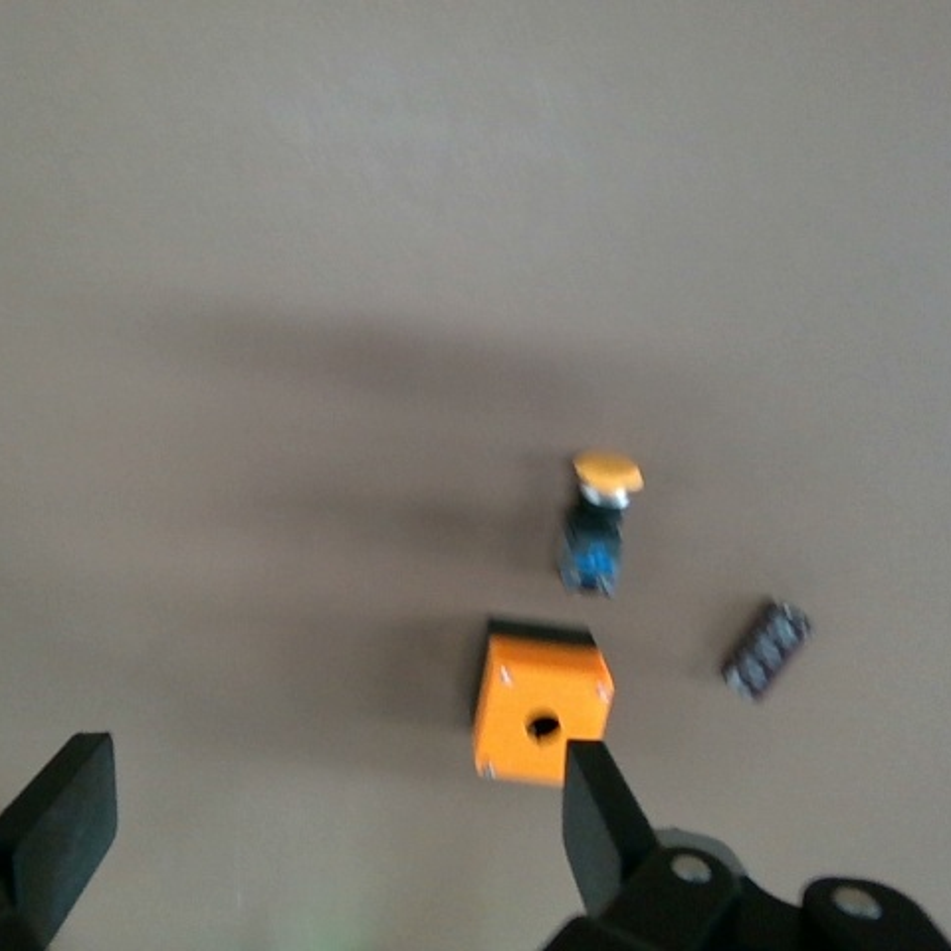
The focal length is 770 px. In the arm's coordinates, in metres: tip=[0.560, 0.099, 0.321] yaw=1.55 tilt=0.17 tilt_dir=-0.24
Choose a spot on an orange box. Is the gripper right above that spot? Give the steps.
Orange box: pixel (543, 706)
Going straight down, the gripper lands at: (393, 429)
Error right in the picture ≈ 0.090 m
Error up in the picture ≈ -0.158 m
Picture right, in the arm's axes = (cos(yaw), sin(yaw)) = (cos(1.55), sin(1.55)) = (0.021, 1.000)
Picture up, in the arm's axes = (-sin(yaw), cos(yaw)) = (-1.000, 0.021)
Move = error right × picture right + error up × picture up = 0.090 × (0.021, 1.000) + (-0.158) × (-1.000, 0.021) = (0.160, 0.087) m
New position = tip + move = (0.560, 0.099) + (0.160, 0.087) = (0.720, 0.186) m
Length of the move = √(0.160² + 0.087²) = 0.182 m
Lined up (within 0.02 m)? 0.182 ≥ 0.02, so no
